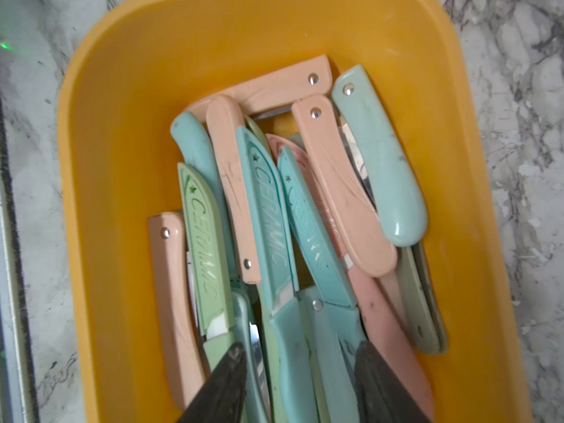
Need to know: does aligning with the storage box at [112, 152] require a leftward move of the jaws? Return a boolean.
True

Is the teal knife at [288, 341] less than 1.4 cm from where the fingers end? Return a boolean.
False

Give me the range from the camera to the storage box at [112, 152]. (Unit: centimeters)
Around 11.7 cm.

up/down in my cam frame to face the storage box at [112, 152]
Up.

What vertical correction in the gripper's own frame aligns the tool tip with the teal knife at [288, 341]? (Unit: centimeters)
2.3 cm down.

